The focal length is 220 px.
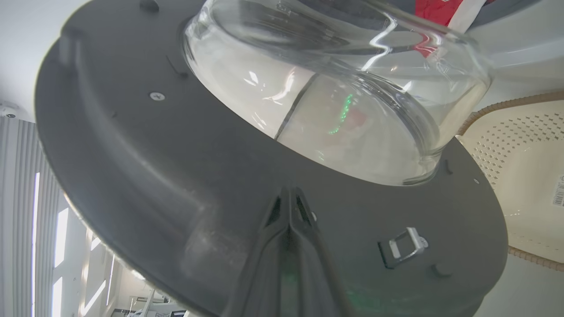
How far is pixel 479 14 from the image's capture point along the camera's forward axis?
23.2cm

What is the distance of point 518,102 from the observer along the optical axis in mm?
327

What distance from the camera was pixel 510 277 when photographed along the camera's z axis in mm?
359

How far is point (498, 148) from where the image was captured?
39.1cm

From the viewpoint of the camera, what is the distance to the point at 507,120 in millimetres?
361

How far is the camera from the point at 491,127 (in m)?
0.375

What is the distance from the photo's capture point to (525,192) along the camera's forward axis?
370mm

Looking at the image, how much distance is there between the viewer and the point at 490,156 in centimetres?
39.6
